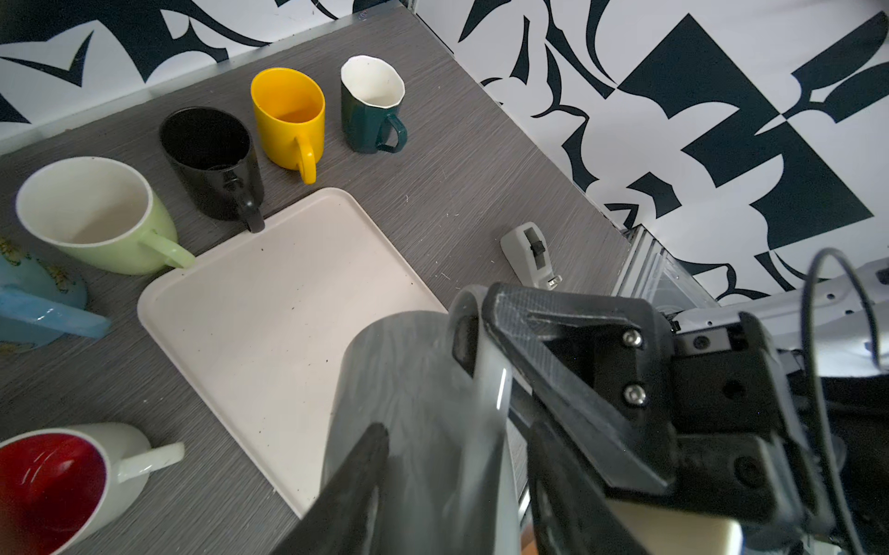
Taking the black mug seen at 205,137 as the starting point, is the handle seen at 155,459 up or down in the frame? down
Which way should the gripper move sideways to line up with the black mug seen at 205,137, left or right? left
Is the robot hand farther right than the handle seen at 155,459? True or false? true
